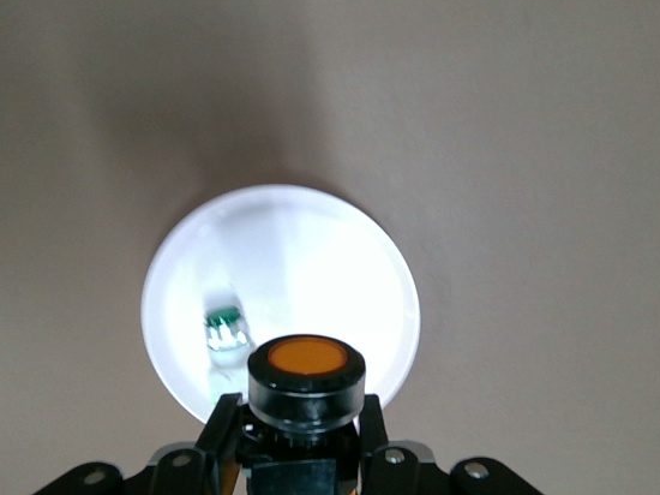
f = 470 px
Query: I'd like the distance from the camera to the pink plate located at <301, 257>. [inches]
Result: around 12.3 in
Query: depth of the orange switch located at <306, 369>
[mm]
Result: around 122 mm
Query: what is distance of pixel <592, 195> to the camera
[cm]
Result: around 31.1 cm
